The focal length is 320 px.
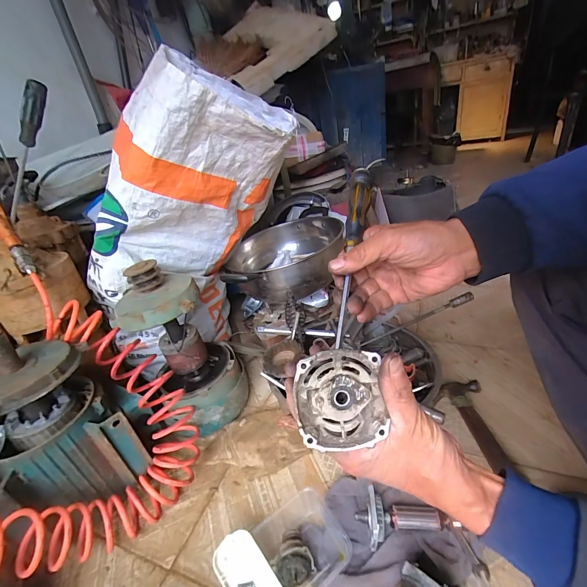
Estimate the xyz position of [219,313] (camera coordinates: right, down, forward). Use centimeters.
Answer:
(-19.5, 5.2, 85.1)

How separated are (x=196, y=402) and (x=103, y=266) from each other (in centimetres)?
30.7

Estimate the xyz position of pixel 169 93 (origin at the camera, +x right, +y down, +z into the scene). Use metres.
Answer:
(-0.170, -0.275, 0.442)

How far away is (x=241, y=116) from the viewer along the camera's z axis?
1.549ft

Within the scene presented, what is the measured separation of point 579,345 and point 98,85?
1.844 meters

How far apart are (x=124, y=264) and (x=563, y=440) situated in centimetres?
84.3

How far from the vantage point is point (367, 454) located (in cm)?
25.0

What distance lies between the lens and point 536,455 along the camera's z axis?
538 millimetres

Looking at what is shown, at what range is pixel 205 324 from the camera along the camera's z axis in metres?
0.804

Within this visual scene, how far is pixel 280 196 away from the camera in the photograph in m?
1.451

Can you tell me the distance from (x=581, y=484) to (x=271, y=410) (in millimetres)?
538

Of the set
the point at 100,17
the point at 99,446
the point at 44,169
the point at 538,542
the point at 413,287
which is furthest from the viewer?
the point at 100,17

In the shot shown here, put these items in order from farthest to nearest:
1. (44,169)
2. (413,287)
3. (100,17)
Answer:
(100,17), (44,169), (413,287)

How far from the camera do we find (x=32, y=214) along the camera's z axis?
85.6cm

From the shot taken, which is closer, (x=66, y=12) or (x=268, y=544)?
(x=268, y=544)

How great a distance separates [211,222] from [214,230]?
21 mm

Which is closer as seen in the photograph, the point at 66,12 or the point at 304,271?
the point at 304,271

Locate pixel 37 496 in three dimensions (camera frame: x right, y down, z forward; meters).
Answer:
(-0.382, 0.304, 0.500)

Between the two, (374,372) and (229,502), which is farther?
(229,502)

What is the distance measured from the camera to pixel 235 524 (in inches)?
20.91

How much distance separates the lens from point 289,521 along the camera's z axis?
507mm

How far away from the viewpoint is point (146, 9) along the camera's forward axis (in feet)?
5.406

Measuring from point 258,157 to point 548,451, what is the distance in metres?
0.715
